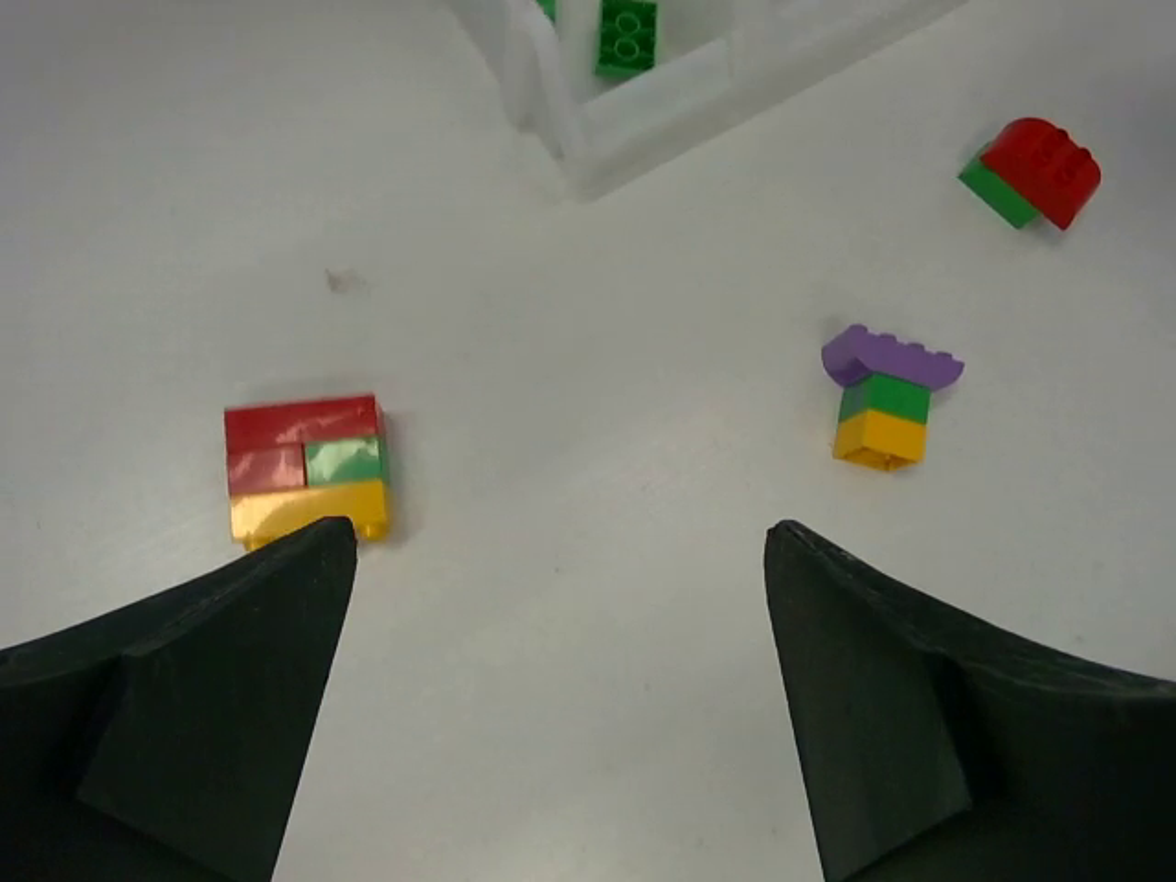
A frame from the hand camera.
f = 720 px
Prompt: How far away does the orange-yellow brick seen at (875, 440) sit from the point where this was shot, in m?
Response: 0.343 m

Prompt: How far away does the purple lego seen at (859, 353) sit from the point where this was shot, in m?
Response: 0.352 m

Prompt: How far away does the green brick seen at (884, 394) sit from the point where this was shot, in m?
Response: 0.349 m

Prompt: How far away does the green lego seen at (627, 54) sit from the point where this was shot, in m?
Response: 0.382 m

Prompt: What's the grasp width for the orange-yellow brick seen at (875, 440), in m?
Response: 0.041 m

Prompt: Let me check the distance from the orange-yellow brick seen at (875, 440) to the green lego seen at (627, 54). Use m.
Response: 0.241 m

